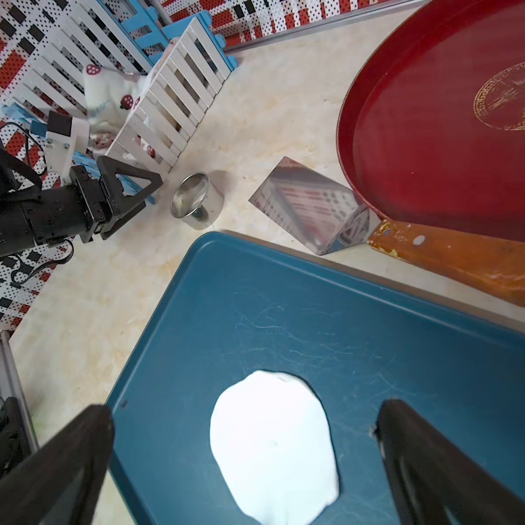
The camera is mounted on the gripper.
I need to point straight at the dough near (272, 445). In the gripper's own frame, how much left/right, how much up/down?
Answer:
2.5 centimeters right; 14.1 centimeters down
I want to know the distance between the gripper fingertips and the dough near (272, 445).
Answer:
roughly 16.7 centimeters
